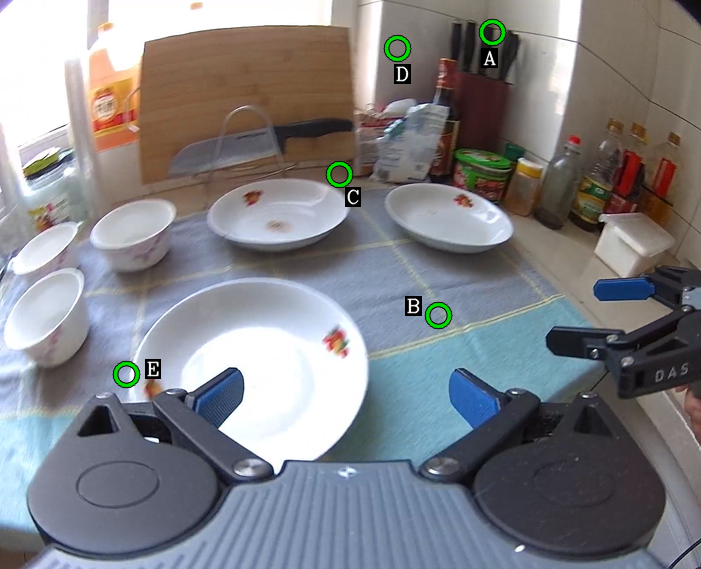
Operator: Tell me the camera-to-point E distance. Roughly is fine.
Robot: 0.24 metres.
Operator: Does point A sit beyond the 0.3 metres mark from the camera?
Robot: Yes.
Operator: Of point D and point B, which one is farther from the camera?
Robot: Point D.
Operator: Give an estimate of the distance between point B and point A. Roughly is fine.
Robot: 0.59 metres.
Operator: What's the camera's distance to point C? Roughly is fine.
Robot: 0.58 metres.
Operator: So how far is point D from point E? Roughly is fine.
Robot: 0.67 metres.
